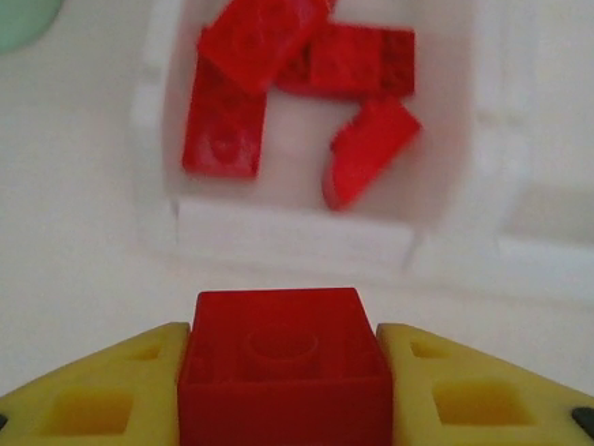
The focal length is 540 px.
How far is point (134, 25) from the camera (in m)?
0.256
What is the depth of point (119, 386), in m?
0.071
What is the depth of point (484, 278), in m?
0.209
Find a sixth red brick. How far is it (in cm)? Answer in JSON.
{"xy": [278, 375], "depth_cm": 7.6}
